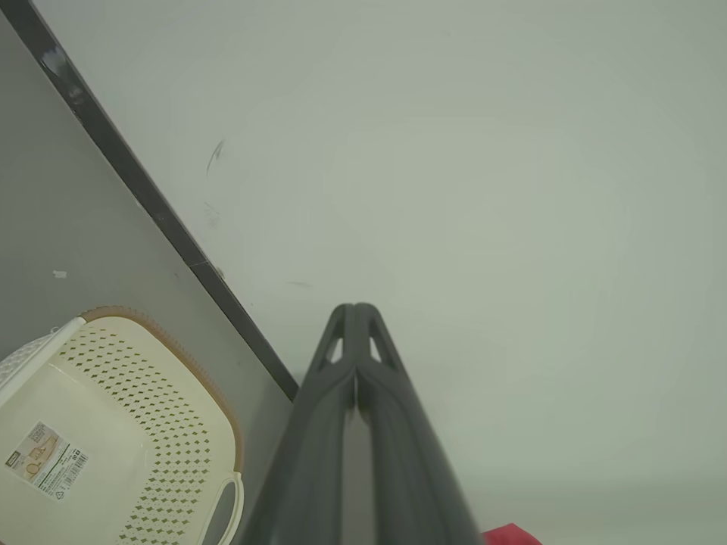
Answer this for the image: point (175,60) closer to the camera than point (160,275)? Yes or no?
Yes
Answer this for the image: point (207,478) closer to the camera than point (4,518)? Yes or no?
No
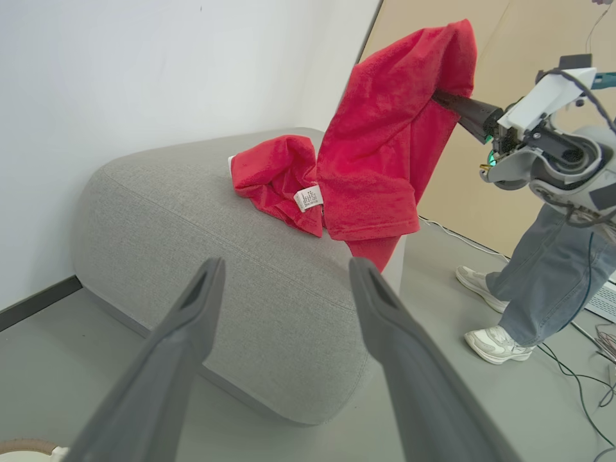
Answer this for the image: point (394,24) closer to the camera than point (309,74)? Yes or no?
No
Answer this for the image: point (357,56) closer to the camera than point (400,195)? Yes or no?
No
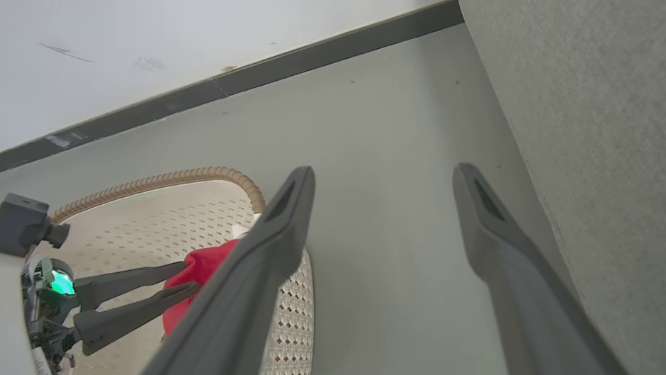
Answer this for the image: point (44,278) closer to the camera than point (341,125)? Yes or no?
Yes
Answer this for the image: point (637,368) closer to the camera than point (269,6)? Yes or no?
Yes
